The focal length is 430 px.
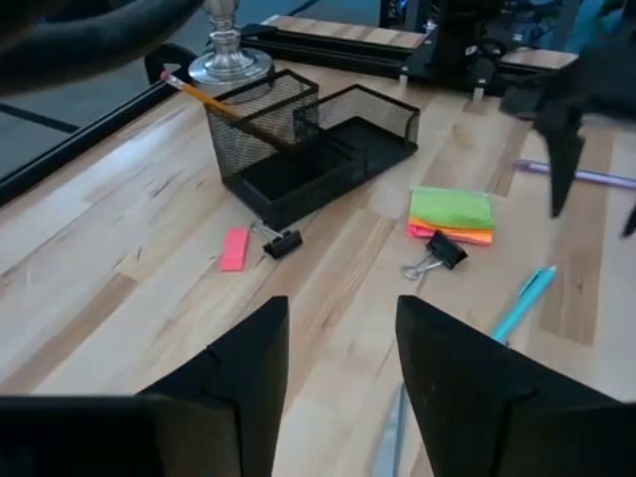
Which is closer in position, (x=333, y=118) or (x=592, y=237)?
(x=592, y=237)

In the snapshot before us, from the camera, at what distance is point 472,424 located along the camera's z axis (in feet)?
0.224

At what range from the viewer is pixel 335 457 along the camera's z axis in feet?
0.894

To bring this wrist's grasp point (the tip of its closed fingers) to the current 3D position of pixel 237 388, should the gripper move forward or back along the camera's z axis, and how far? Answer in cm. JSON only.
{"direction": "back", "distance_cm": 4.8}

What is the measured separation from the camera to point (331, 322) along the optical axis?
0.346 m

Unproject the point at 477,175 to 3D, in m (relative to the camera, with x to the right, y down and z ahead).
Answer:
(0.175, -0.069, 0.476)

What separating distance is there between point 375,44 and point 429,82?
145 mm

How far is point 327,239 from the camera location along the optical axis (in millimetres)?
414

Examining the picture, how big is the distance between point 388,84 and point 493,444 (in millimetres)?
641

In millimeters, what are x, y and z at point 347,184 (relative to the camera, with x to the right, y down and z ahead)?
(31, -57, 455)

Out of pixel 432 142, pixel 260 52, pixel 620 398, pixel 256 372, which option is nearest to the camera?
pixel 256 372

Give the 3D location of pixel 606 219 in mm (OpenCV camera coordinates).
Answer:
(279, -19, 420)

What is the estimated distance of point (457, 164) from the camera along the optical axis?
491 millimetres

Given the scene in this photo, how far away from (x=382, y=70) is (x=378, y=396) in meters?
0.513

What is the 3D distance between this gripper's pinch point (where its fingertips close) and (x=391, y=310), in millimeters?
252

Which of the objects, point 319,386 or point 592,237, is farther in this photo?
point 592,237

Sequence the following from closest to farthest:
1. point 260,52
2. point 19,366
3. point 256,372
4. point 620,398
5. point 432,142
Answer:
1. point 256,372
2. point 620,398
3. point 19,366
4. point 432,142
5. point 260,52

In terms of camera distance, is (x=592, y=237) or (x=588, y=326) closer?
(x=588, y=326)

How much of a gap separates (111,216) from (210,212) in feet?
0.348

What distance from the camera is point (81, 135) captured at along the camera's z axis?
54.3 cm

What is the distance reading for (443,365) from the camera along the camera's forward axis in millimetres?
78

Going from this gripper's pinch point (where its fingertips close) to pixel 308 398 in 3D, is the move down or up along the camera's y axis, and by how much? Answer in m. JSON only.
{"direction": "down", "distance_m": 0.093}

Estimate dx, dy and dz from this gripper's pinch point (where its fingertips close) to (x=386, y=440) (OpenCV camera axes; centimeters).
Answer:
(3.7, 11.2, 17.0)

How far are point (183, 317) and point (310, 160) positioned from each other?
22.3 centimetres

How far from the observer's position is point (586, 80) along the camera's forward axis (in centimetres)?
31.1

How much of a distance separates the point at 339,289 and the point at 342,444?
12.9 centimetres

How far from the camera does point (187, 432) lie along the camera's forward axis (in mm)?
41
